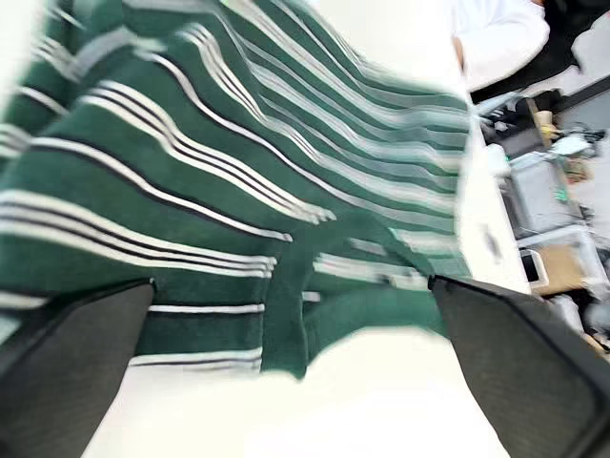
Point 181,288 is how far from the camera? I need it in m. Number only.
0.101

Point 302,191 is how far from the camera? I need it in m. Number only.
0.154

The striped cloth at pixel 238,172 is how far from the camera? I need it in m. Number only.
0.124

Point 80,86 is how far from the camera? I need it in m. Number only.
0.095

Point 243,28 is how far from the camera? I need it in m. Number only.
0.157

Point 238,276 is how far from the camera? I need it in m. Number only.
0.114

